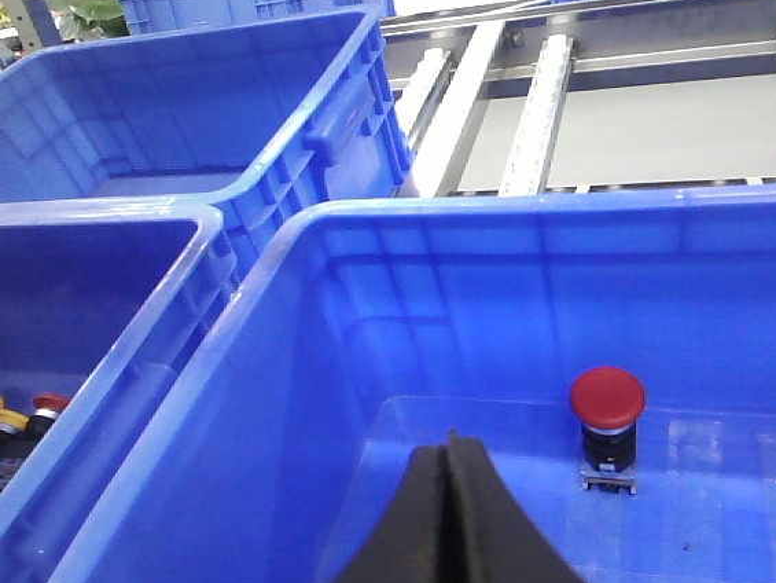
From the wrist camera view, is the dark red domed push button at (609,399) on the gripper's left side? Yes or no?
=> no
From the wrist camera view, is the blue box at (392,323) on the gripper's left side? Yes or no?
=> yes
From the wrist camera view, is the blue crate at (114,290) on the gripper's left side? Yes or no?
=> yes
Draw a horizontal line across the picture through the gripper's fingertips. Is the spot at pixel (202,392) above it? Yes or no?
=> Yes.
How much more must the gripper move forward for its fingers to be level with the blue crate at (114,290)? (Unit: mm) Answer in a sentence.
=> Measured along the approach axis, the fingertips are short of the blue crate at (114,290) by 356 mm.
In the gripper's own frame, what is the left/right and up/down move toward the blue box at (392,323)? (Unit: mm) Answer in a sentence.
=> The in-plane displacement from the gripper axis to the blue box at (392,323) amounts to 33 mm to the left and 90 mm down.
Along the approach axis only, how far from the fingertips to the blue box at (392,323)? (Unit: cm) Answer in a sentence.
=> The along-axis distance from the fingertips to the blue box at (392,323) works out to 30.4 cm.
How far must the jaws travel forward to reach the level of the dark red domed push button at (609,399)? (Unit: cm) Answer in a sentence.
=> In the gripper's forward direction, the gap from the tips to the dark red domed push button at (609,399) measures 21.8 cm.
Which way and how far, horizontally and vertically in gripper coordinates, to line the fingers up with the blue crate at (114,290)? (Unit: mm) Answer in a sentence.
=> To line the gripper up with the blue crate at (114,290) in its own frame, it should move 232 mm to the left and 86 mm down.
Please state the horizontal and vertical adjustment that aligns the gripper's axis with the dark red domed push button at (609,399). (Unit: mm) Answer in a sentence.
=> The alignment correction needed for the dark red domed push button at (609,399) in gripper coordinates is 86 mm to the right and 98 mm down.
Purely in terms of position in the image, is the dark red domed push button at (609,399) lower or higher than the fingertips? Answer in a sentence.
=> The dark red domed push button at (609,399) is higher in the image.
